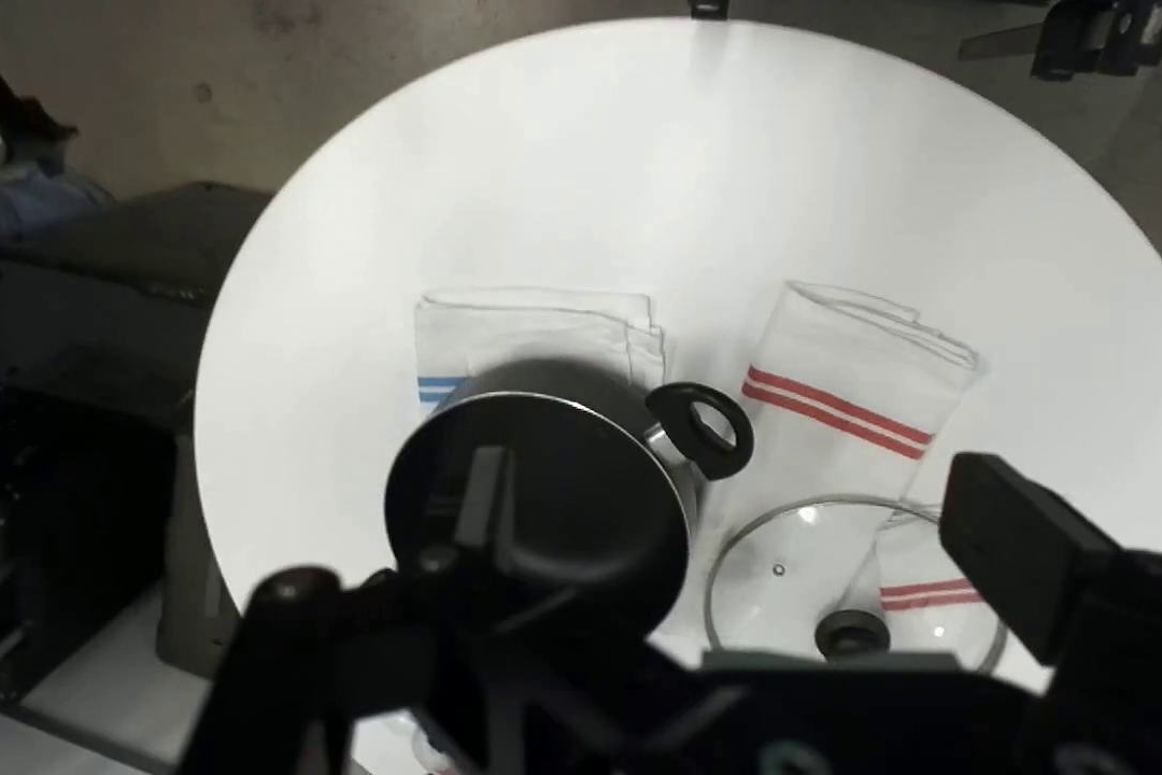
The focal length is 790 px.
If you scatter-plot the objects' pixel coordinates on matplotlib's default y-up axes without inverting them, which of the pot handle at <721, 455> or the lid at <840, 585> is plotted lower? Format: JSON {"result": "the pot handle"}
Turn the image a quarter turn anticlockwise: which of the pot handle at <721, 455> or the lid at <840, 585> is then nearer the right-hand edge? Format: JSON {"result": "the lid"}
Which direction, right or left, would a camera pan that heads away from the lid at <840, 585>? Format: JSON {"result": "left"}
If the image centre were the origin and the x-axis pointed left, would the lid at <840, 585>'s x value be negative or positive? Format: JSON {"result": "negative"}
